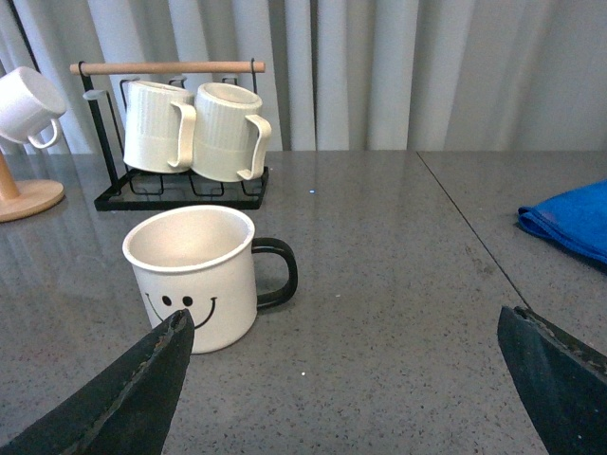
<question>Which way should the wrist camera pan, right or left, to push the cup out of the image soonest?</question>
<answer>right</answer>
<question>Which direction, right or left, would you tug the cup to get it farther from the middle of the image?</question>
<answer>left</answer>
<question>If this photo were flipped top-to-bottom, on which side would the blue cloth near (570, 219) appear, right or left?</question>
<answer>right</answer>
